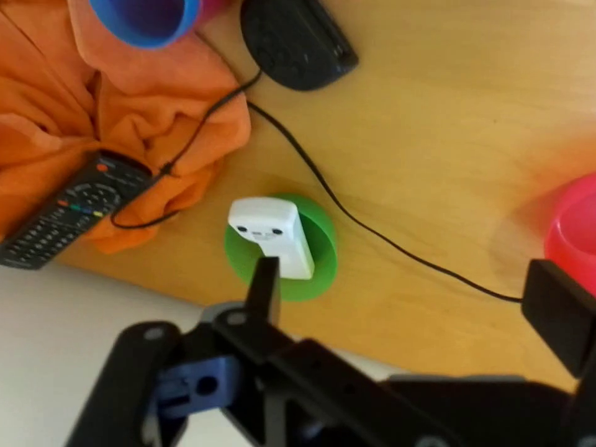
Which one's nearer, point (200,375) or point (520,213)? Answer: point (200,375)
How far does the camera sit from point (338,316)? Answer: 54 cm
Where along the depth axis is point (305,282), counting from the camera? Answer: 49 cm
Say the depth of point (315,75). Answer: 36 cm
Estimate depth: point (262,349). Answer: 10 cm
If I'm looking through this camera, how far away is point (232,74)? Answer: 42 cm
